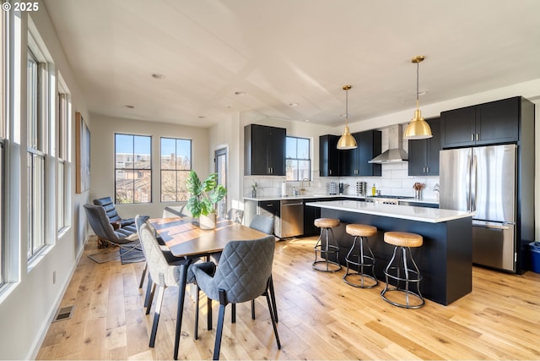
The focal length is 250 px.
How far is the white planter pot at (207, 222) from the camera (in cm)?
273.6
